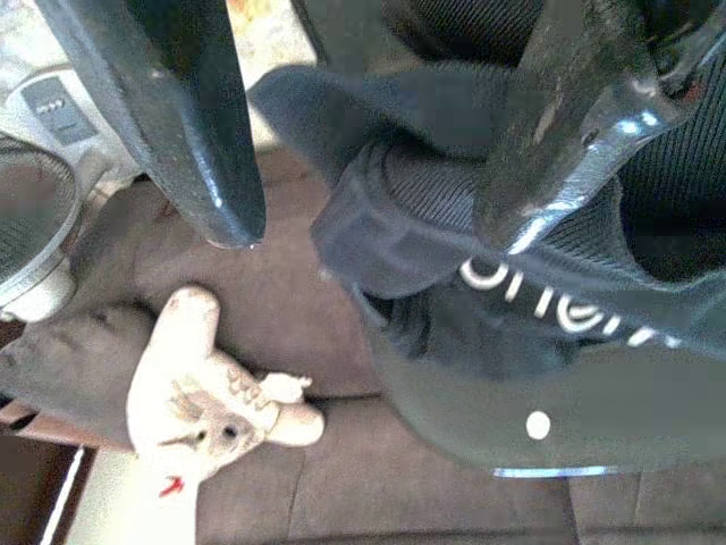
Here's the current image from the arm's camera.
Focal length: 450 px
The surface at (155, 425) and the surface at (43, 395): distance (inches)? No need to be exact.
approx. 7 inches
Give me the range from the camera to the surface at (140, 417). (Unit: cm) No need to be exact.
approx. 75 centimetres
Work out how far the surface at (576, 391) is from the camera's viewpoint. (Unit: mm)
approx. 405 millimetres
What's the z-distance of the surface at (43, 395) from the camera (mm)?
approx. 734 millimetres
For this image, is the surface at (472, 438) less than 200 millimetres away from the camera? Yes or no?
no
